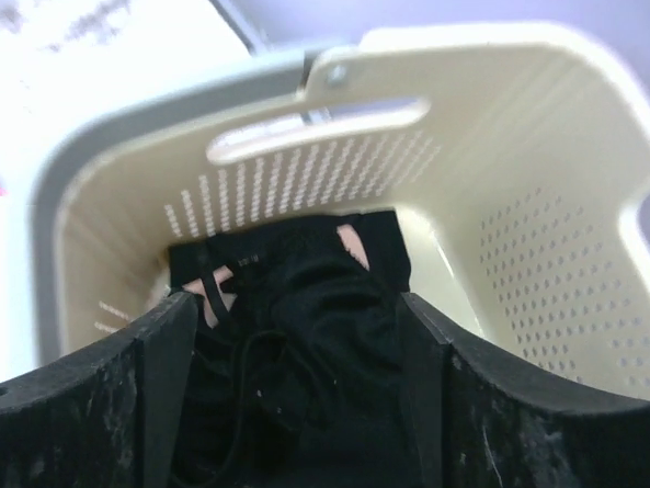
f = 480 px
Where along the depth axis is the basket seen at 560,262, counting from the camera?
28.2 cm.
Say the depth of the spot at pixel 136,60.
38.9 cm.
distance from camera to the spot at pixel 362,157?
28.3 cm.
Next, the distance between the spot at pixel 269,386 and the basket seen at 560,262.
18.5 cm.
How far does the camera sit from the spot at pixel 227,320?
27.9 cm.
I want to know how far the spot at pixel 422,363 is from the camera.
11.5 cm.
